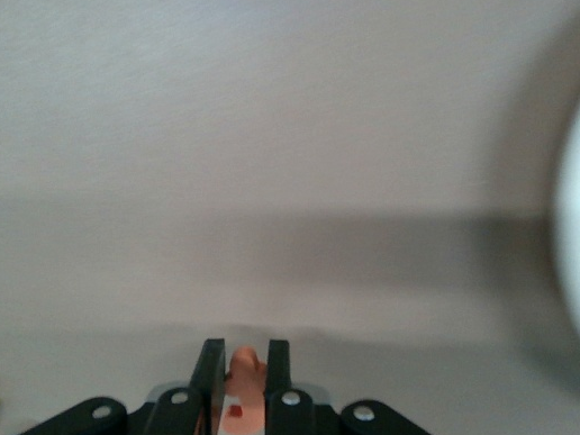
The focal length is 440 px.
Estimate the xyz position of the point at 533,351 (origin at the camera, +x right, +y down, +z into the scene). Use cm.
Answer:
(10.1, 5.5, 18.3)

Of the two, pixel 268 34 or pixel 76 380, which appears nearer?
pixel 268 34

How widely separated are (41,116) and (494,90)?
0.179 m

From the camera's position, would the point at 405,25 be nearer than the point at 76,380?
Yes

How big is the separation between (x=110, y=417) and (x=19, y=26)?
0.495ft

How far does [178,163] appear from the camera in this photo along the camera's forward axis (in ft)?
0.568

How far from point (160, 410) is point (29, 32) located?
0.151 meters

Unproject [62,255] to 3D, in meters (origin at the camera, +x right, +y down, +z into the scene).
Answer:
(-0.096, 0.016, 0.180)

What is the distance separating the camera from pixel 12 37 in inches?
6.53

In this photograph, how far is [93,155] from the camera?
0.173 meters

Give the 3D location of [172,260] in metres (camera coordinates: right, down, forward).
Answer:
(-0.049, 0.018, 0.179)

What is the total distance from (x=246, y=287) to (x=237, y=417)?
0.165 feet

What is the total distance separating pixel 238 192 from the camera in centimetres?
17.5

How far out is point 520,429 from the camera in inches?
7.45

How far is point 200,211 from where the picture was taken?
17.6cm

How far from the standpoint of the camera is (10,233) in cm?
17.8

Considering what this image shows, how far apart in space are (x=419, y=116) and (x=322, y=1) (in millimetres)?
57

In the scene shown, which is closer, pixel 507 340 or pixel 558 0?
pixel 558 0

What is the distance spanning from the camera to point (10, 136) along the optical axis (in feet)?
0.564

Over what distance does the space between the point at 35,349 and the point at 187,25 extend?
0.152 metres

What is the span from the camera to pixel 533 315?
7.11 inches
